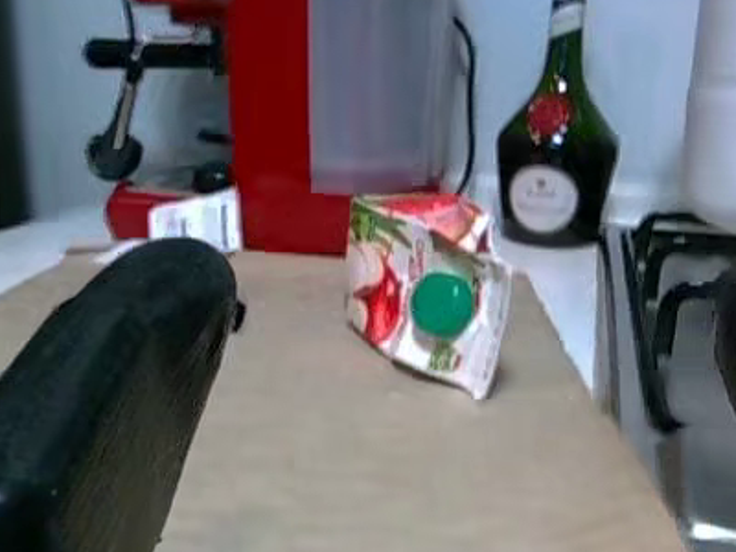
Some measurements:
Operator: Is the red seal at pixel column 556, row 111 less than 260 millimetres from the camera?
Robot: Nope
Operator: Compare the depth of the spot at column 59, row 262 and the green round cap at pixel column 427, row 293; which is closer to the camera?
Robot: The nearer one is the green round cap at pixel column 427, row 293.
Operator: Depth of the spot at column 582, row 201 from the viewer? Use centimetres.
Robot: 59.6 centimetres or so.
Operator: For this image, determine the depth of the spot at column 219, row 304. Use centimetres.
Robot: 9.5 centimetres from the camera.
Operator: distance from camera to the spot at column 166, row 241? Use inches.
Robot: It's roughly 3.7 inches from the lens.
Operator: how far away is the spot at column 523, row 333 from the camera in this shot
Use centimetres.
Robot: Roughly 41.2 centimetres.
